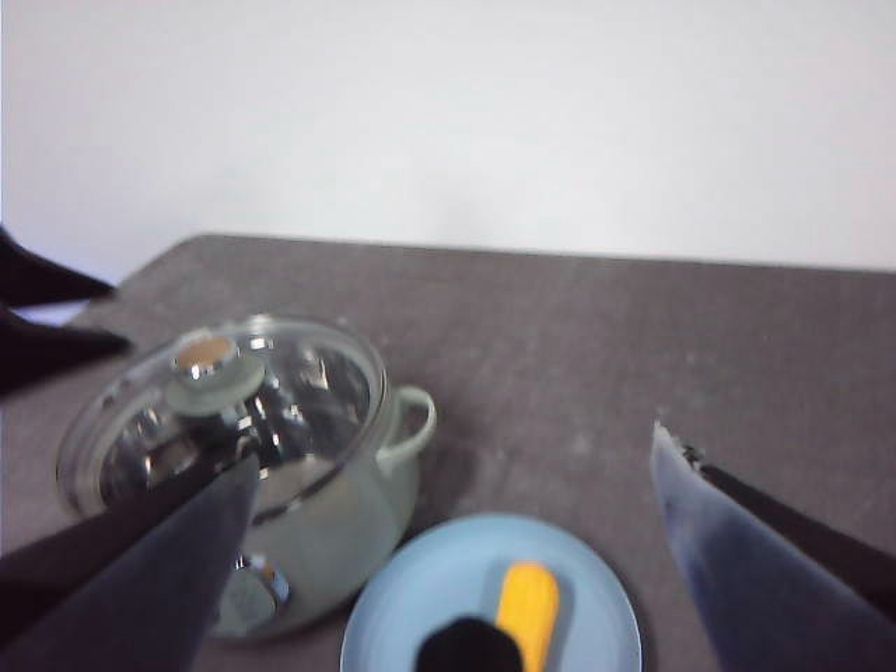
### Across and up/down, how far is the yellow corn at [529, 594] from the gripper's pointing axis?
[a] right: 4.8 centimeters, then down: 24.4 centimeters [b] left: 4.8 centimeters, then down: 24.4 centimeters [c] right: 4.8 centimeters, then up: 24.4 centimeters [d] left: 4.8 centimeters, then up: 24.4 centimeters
a

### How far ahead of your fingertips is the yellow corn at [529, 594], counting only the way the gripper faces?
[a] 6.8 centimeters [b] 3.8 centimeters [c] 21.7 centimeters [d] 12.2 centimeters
c

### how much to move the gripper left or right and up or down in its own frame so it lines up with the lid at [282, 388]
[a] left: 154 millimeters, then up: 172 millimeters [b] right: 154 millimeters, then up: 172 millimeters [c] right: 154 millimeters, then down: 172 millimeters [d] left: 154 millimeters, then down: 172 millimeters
d

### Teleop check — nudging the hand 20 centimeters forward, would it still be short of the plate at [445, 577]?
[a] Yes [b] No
a

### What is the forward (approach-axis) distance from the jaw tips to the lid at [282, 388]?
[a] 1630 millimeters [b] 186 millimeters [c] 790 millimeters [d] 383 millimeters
d

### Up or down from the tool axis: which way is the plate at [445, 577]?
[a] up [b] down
b

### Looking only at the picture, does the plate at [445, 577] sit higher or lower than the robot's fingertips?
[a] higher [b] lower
b

